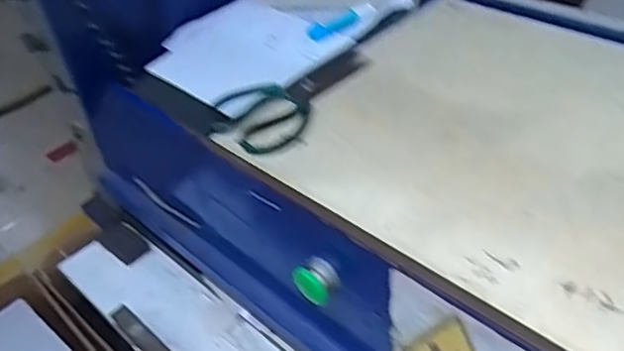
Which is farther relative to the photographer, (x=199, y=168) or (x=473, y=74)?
(x=199, y=168)

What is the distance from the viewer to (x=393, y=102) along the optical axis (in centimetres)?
67.0

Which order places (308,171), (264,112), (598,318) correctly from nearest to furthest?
1. (598,318)
2. (308,171)
3. (264,112)

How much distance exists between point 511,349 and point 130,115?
0.65m

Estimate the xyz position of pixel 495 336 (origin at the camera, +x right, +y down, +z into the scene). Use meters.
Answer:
(0.133, 0.116, 0.444)

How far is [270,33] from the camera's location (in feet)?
2.82

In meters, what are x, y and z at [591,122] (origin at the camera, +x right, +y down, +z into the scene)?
(0.278, -0.053, 0.612)

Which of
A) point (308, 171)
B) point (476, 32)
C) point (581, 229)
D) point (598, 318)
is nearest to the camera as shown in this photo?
point (598, 318)

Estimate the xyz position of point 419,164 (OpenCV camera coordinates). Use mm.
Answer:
(105, -11, 600)

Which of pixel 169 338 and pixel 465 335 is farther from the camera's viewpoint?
pixel 169 338

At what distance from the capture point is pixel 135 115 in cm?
90.1

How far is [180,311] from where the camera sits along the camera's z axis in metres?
0.81

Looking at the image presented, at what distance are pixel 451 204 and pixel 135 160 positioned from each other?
0.54 m

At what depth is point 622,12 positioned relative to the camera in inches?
63.67

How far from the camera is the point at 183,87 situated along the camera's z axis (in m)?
0.84

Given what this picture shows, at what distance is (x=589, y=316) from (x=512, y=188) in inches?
5.90

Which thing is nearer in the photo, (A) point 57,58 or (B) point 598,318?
(B) point 598,318

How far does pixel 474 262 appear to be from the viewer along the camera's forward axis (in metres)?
0.49

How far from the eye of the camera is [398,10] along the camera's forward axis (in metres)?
0.83

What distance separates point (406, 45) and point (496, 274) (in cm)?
37.2

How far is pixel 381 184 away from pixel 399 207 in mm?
36

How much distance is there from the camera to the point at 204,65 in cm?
84.8

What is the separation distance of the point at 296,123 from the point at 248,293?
25.9 centimetres
